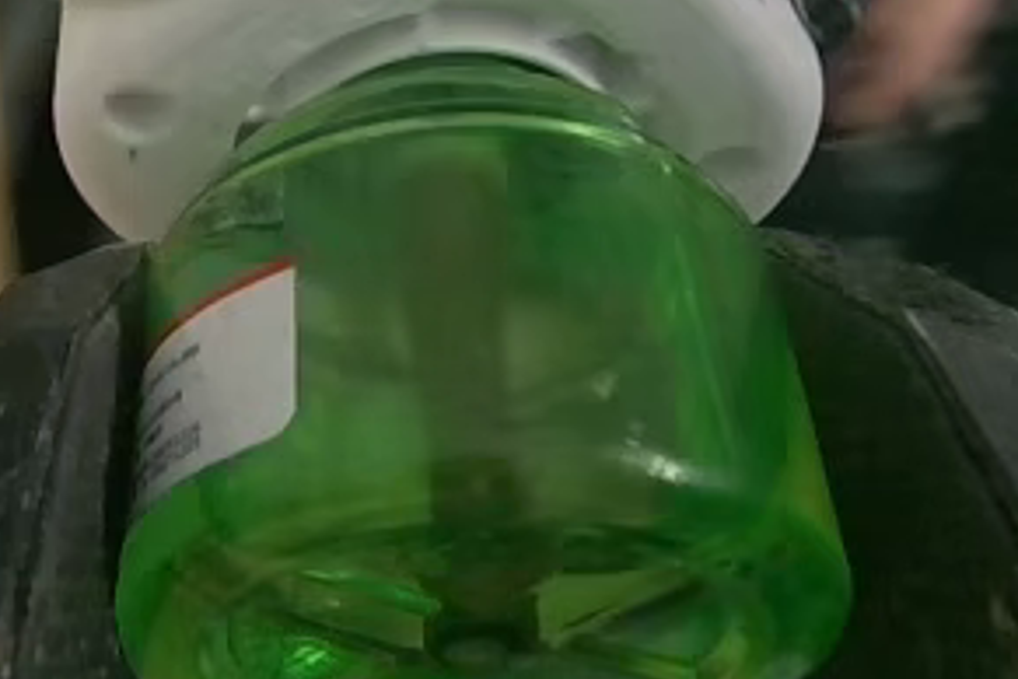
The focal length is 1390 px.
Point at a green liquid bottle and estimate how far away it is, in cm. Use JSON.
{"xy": [484, 425], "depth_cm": 6.7}
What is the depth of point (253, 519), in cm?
6.8
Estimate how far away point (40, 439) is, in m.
0.067
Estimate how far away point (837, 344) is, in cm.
7.7
